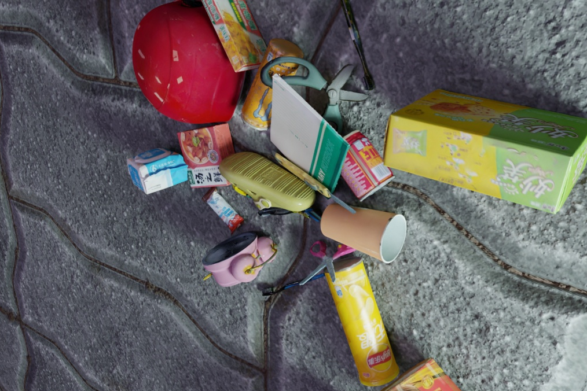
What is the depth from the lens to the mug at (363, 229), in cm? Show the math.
Opposite edges: (320, 223), (405, 239)
True size across the line of sight ≈ 13.9 cm
Size in the image = √((405 - 320)² + (239 - 223)²) = 86 px
Focal length ≈ 530 px
Depth = focal length × true size / size in the image = 530 × 13.9 / 86 = 85.7 cm
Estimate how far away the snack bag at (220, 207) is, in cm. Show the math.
Opposite edges: (207, 191), (238, 227)
True size across the line of sight ≈ 9.4 cm
Size in the image = √((238 - 207)² + (227 - 191)²) = 48 px
Depth = focal length × true size / size in the image = 530 × 9.4 / 48 = 103.8 cm
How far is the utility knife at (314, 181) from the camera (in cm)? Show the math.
Opposite edges: (274, 155), (355, 213)
True size across the line of sight ≈ 16.6 cm
Size in the image = √((355 - 274)² + (213 - 155)²) = 100 px
Depth = focal length × true size / size in the image = 530 × 16.6 / 100 = 88.0 cm
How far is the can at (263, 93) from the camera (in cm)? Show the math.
Opposite edges: (290, 41), (251, 127)
True size across the line of sight ≈ 15.4 cm
Size in the image = √((290 - 251)² + (127 - 41)²) = 94 px
Depth = focal length × true size / size in the image = 530 × 15.4 / 94 = 86.8 cm
